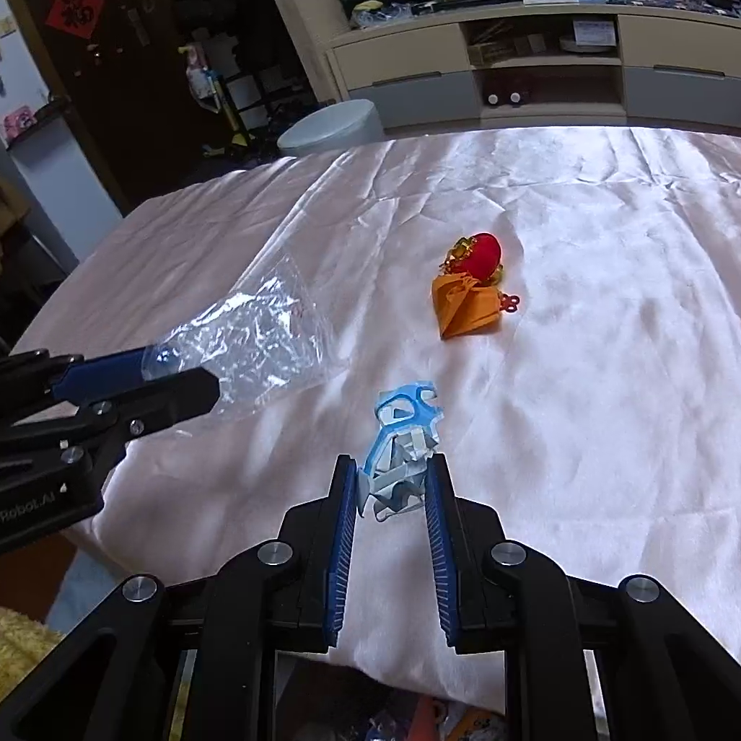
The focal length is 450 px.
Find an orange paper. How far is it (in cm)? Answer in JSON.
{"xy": [465, 306], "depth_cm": 26.5}
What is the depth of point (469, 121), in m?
1.374
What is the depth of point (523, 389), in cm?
22.9
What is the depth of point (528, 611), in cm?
6.1
